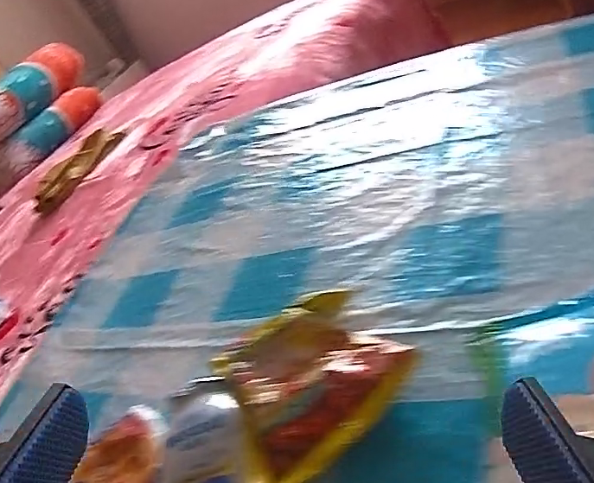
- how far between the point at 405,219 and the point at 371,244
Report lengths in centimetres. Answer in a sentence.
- distance from the point at 405,219 to the point at 371,244 is roughly 2.5 centimetres
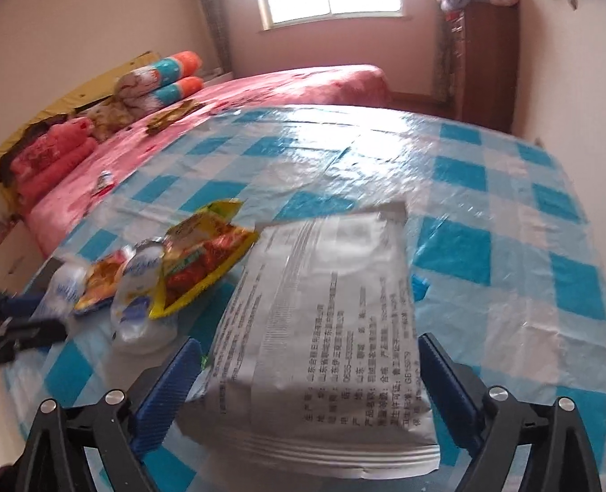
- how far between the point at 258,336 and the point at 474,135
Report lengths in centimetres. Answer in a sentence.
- distance from the point at 258,336 to the point at 474,135 is roughly 37.1 centimetres
